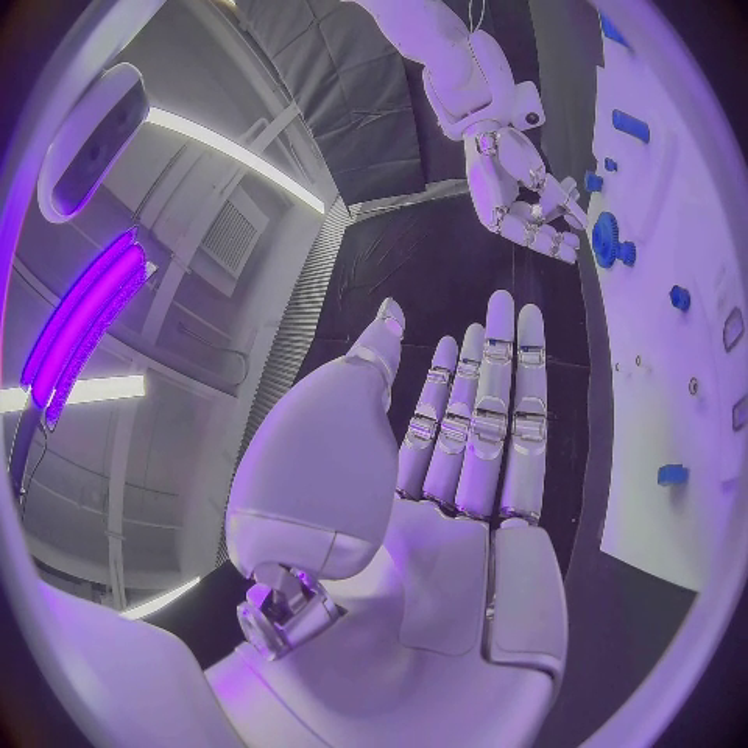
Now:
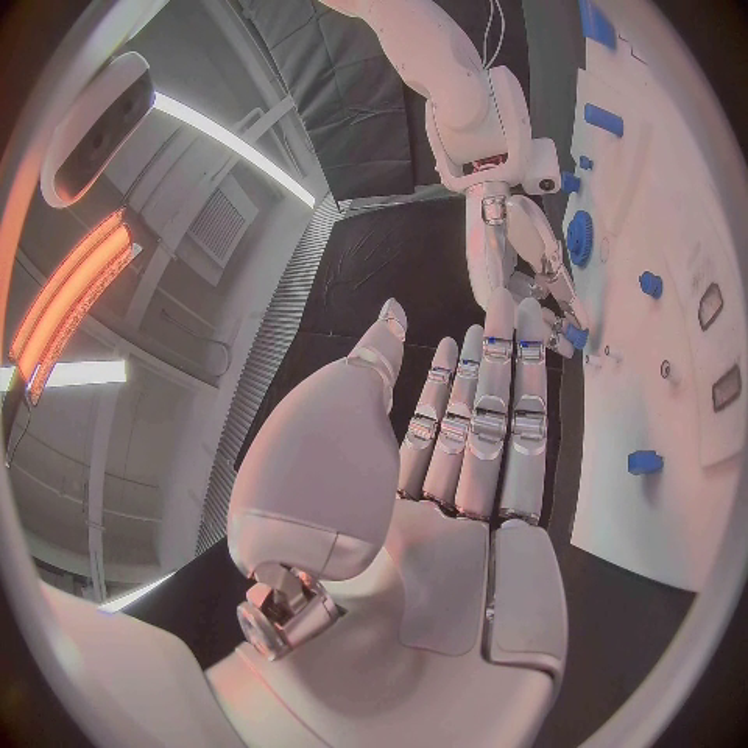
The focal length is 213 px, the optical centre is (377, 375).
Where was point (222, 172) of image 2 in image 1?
[231, 184]
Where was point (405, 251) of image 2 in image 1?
[419, 252]
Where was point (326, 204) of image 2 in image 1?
[336, 209]
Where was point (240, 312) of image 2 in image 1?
[256, 321]
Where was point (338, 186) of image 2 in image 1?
[348, 190]
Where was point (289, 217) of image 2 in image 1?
[299, 224]
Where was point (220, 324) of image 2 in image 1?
[236, 334]
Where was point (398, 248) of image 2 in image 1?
[411, 249]
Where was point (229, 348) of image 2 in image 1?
[246, 357]
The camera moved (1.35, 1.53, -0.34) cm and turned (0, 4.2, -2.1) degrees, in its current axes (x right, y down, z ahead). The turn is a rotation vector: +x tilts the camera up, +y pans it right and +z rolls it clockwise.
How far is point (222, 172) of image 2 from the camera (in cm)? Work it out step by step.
Match in image 1: (231, 184)
Lens distortion: too large to triangulate
Depth by eye ≈ 119.3 cm
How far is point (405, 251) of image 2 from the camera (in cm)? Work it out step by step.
Match in image 1: (419, 252)
Lens distortion: too large to triangulate
Depth by eye ≈ 100.0 cm
